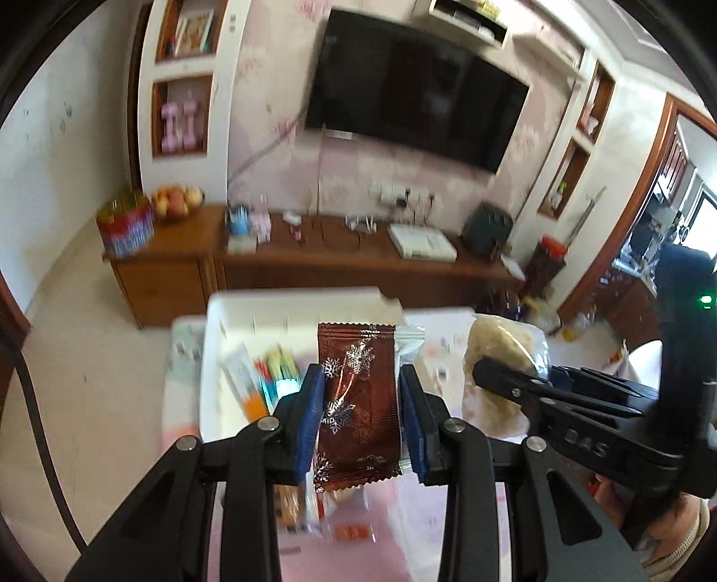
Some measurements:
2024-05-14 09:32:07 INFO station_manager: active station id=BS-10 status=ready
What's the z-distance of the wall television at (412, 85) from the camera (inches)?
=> About 36.3 inches.
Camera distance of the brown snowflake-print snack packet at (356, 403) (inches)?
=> The depth is 4.2 inches.
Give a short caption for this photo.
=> Gripper at work in a living room
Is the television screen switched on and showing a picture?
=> No, the screen is dark.
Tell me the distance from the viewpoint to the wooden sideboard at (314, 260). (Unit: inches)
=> Somewhere near 45.0 inches.
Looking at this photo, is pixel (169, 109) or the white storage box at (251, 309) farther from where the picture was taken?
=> I think pixel (169, 109).
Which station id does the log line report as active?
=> The active station id is BS-10.
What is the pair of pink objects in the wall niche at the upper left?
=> A pair of dumbbells
